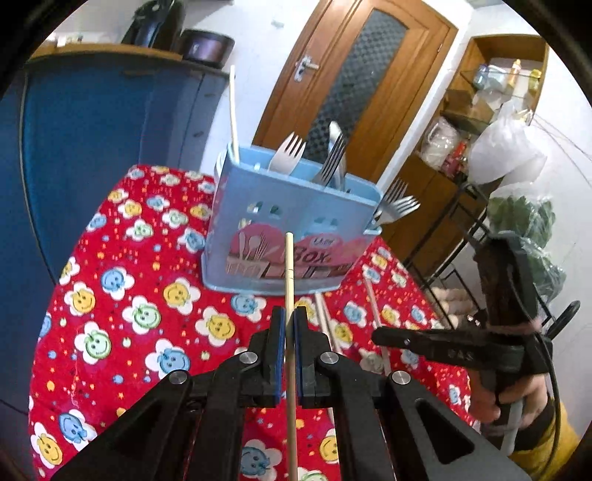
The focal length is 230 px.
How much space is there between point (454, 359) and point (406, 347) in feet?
0.180

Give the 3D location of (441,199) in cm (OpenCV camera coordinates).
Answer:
(69.9, -25.2, 87.6)

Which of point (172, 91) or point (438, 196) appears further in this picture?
point (438, 196)

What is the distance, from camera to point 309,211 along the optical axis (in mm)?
197

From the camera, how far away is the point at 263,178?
16.5 cm

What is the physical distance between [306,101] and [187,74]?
2.460 ft

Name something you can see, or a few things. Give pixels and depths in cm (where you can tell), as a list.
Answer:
- wooden chopstick (288, 273)
- blue utensil box (259, 207): 18.3 cm

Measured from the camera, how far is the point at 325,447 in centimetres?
14.7

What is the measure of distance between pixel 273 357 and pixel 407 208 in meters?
0.254

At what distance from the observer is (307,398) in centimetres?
6.6

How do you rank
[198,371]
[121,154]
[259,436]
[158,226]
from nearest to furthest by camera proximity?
[259,436] → [198,371] → [158,226] → [121,154]

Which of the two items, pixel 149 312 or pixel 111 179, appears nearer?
pixel 149 312

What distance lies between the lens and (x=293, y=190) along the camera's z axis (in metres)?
0.178

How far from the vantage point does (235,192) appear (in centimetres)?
17.1

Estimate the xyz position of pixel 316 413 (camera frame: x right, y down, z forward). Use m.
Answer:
(0.024, 0.147, 0.173)

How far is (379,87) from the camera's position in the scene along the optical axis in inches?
41.39

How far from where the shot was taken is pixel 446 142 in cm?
95.5

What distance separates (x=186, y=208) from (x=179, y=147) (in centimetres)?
84.5
